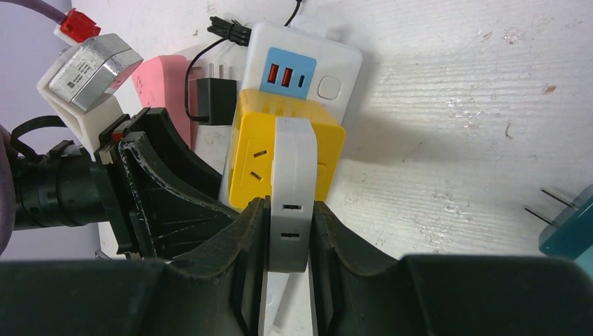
Query: Tell which is farther away: the small black adapter at x=212, y=101 or the white slotted bar at x=293, y=169.
Result: the small black adapter
Query: What's the physical length of the white slotted bar at x=293, y=169? (Unit: m)
Result: 0.07 m
Query: Before I pick it up, is the white slotted bar at x=293, y=169 wider than 0.03 m? Return a boolean.
Result: false
